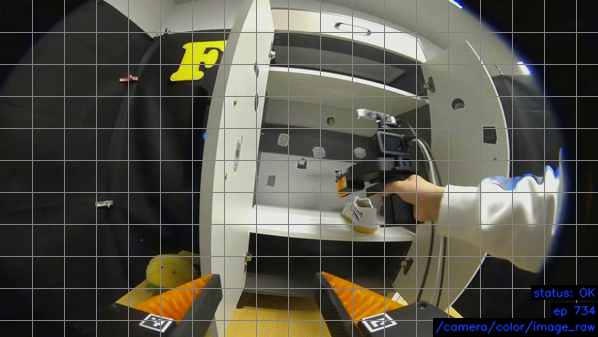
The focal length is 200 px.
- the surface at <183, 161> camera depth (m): 0.75
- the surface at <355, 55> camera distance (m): 0.55
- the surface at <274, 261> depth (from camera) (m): 0.57
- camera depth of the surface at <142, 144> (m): 0.70
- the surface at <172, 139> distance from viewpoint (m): 0.75
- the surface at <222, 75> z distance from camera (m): 0.17
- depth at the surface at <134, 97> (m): 0.69
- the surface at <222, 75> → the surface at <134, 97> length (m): 0.97
